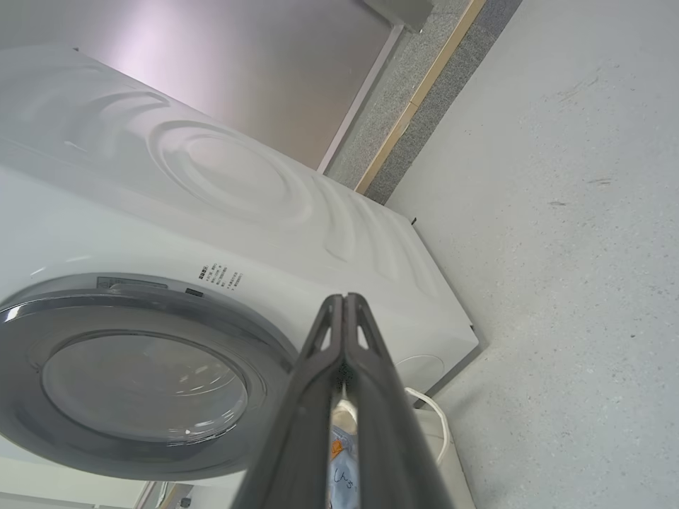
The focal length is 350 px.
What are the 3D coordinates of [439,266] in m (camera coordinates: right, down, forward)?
(0.229, 0.029, 0.795)

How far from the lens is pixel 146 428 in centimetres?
63.9

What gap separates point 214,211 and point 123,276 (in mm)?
135

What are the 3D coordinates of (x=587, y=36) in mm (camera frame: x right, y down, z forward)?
(489, -431, 656)

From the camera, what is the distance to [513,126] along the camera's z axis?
0.75 meters

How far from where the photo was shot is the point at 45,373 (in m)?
0.49

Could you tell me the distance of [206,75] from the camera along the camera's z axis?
3.874ft

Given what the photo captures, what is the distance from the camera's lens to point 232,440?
629 millimetres

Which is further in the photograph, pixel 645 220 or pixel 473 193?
pixel 473 193

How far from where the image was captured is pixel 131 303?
400mm

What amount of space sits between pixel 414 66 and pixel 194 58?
2.366 feet

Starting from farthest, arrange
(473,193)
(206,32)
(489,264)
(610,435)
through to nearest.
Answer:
(206,32) > (473,193) > (489,264) > (610,435)

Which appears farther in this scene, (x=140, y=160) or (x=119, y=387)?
(x=119, y=387)

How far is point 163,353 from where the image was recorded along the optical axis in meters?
0.54

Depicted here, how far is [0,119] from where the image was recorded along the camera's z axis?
1.268 feet

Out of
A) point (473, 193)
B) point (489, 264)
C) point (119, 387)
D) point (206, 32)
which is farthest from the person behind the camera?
point (206, 32)

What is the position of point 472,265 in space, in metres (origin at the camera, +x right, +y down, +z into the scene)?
(0.273, 0.023, 0.712)

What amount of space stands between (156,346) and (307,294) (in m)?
0.26

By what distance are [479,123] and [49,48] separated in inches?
35.58

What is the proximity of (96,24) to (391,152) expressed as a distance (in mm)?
1000

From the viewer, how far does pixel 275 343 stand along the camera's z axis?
1.543 ft

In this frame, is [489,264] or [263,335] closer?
[263,335]

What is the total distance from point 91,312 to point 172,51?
1057mm
